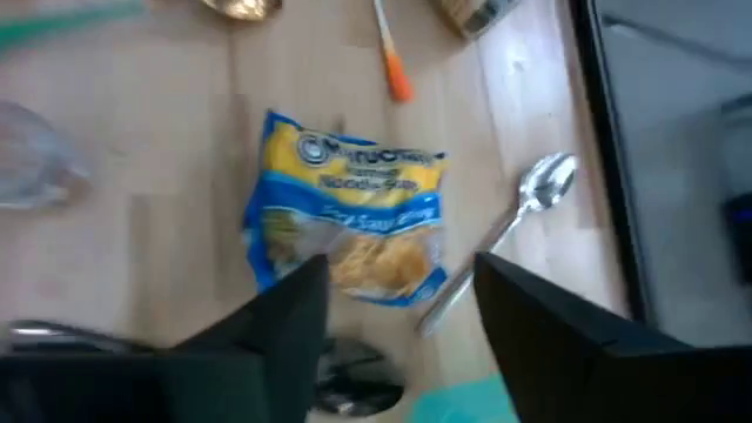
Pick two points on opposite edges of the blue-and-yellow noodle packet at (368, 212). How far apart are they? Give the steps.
Actual span: about 11.8 cm
Endpoints: (251, 198), (441, 222)
Apparent span = sqrt((441 - 251)^2 + (222 - 198)^2) = 192 px
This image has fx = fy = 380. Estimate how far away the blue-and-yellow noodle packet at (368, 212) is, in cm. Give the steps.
Distance = focal length * actual span / apparent span = 380 * 11.8 / 192 = 23.4 cm
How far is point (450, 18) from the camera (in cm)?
32.7
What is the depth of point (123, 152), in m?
0.208
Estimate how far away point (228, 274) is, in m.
0.221
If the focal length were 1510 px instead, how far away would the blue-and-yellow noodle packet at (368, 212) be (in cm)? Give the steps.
Distance = focal length * actual span / apparent span = 1510 * 11.8 / 192 = 92.8 cm
